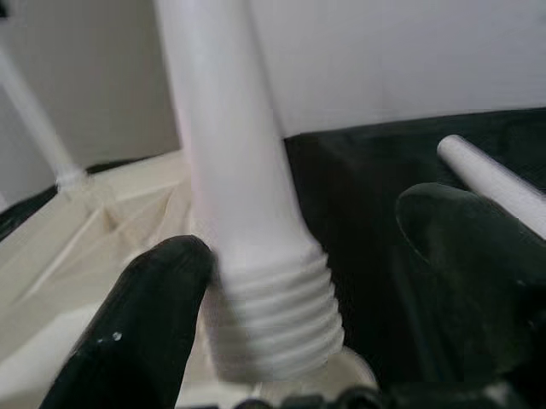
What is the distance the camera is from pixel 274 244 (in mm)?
95

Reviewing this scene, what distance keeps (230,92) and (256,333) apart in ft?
0.227

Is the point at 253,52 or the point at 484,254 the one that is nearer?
the point at 484,254

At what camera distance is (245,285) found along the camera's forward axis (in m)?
0.090

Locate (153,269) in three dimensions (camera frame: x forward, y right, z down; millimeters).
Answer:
(72, -25, 15)

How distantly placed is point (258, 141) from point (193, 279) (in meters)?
0.046

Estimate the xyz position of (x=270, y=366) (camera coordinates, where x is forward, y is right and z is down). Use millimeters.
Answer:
(90, -1, 43)

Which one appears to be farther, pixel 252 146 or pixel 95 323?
pixel 252 146

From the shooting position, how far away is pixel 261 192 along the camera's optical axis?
0.101 m

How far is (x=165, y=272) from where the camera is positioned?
0.074 m

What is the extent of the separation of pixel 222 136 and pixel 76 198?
423 mm

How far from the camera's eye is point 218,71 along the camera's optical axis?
104mm

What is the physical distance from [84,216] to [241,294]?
1.332 ft

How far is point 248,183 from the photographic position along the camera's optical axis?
101 millimetres

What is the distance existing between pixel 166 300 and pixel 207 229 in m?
0.035

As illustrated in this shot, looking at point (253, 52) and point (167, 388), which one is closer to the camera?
point (167, 388)

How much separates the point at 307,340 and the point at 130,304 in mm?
49

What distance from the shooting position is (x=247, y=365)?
0.302 feet

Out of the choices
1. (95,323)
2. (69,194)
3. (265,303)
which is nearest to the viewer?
(95,323)

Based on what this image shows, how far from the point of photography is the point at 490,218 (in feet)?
0.231

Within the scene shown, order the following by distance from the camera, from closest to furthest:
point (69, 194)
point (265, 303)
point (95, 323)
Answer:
point (95, 323) → point (265, 303) → point (69, 194)

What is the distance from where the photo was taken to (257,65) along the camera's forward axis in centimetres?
10.9

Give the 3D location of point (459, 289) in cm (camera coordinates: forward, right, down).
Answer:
(7.3, 4.0, 1.9)
